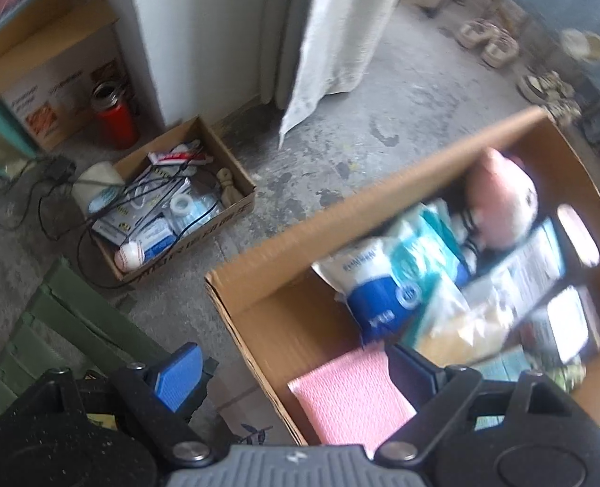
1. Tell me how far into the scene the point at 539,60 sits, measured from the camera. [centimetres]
113.4
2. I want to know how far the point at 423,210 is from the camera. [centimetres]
30.3
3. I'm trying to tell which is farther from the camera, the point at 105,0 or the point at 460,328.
point at 105,0
